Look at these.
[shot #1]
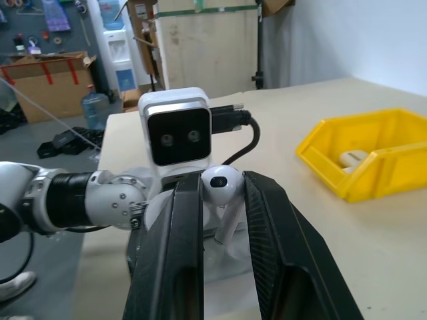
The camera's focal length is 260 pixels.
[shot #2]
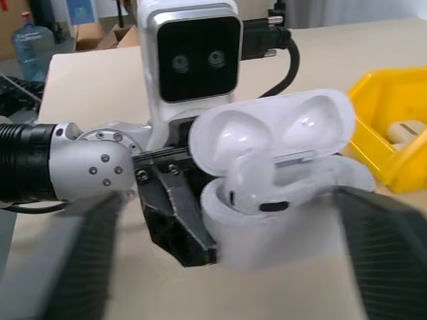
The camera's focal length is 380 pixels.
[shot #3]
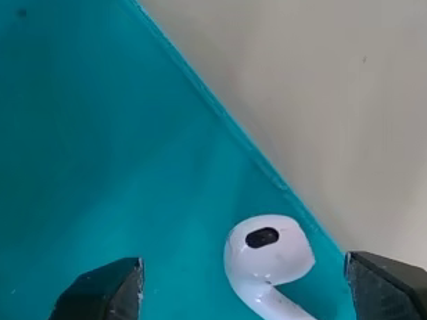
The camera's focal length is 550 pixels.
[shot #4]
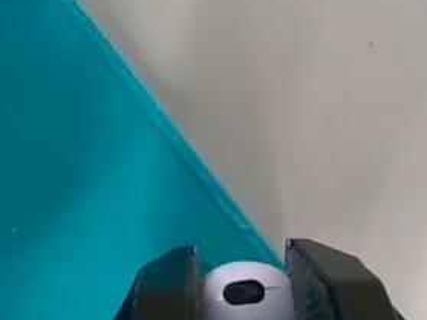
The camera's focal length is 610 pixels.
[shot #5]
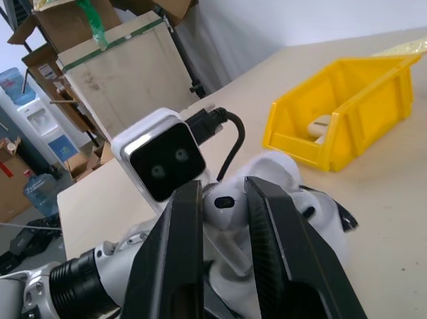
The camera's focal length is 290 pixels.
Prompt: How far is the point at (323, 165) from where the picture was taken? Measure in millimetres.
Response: 344mm.

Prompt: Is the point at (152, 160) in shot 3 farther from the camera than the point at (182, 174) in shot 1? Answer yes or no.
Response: No.

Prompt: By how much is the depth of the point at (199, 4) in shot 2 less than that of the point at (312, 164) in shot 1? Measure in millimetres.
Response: 196mm.

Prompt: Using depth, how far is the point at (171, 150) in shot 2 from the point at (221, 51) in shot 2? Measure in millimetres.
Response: 54mm.

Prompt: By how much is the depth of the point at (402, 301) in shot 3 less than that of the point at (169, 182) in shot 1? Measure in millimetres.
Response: 102mm.

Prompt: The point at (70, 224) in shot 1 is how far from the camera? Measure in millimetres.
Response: 247mm.

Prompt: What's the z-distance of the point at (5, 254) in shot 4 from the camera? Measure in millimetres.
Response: 112mm.

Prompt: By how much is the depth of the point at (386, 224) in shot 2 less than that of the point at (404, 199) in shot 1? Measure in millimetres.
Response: 251mm.

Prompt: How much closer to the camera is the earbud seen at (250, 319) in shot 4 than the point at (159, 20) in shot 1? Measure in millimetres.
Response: 1016mm.

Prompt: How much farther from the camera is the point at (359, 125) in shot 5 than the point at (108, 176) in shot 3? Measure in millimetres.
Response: 222mm.

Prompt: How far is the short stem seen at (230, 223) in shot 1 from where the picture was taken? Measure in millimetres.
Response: 115mm.

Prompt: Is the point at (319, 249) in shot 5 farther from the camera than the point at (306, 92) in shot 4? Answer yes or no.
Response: No.

